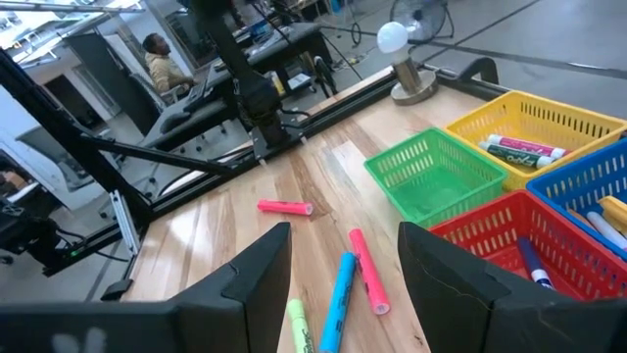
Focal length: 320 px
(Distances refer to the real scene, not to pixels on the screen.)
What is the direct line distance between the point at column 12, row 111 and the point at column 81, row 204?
1.08 meters
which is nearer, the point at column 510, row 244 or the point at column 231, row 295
The point at column 231, row 295
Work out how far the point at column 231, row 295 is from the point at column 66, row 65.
4.88 meters
